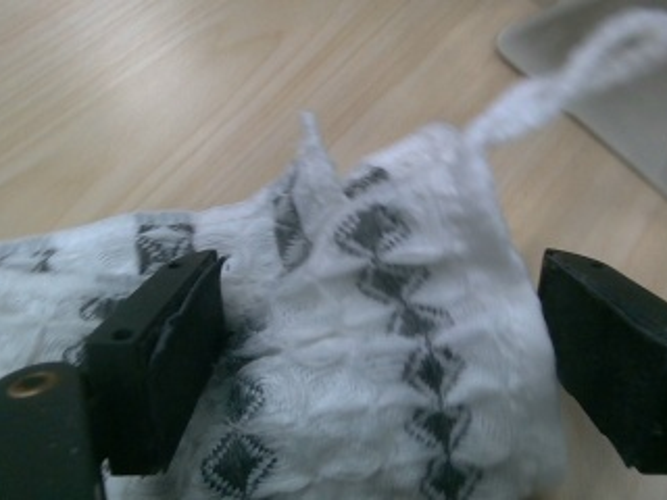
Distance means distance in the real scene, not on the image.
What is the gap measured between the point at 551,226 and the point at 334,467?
83 millimetres

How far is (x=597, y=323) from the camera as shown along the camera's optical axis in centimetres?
7.5

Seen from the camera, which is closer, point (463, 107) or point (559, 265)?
point (559, 265)

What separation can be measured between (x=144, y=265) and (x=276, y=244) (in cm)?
3.1

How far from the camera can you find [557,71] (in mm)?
144

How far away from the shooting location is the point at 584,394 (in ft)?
0.257

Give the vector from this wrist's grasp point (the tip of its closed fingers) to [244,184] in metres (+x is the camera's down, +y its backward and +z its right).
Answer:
(-0.027, -0.018, -0.036)

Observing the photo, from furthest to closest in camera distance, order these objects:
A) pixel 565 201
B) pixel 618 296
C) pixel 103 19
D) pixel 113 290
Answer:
pixel 103 19, pixel 565 201, pixel 113 290, pixel 618 296

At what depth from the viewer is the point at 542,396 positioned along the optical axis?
0.271ft

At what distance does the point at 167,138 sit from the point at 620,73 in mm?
145

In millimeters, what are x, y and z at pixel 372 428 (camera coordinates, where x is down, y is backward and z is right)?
(33, -83, 7)

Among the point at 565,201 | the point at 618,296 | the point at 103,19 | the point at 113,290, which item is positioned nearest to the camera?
the point at 618,296

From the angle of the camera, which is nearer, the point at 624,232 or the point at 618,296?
the point at 618,296

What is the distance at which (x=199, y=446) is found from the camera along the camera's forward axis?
0.085 m

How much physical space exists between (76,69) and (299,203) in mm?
111

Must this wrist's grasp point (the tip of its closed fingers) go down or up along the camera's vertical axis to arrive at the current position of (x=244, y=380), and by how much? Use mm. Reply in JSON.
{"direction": "down", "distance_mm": 18}

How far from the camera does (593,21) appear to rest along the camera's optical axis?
153mm

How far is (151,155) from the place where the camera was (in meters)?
0.140

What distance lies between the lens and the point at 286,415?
3.28 inches

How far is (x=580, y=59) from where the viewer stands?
146mm

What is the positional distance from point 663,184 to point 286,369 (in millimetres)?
114

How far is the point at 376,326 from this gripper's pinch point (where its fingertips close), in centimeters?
2.4

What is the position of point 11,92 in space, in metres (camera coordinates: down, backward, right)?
(-0.055, -0.157, -0.112)

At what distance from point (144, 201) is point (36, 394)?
0.080 metres

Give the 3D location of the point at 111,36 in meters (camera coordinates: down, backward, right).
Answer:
(-0.079, -0.167, -0.082)

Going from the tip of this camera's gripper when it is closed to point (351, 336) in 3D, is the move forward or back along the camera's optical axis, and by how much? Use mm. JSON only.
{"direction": "back", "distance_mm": 23}

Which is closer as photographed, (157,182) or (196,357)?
(196,357)
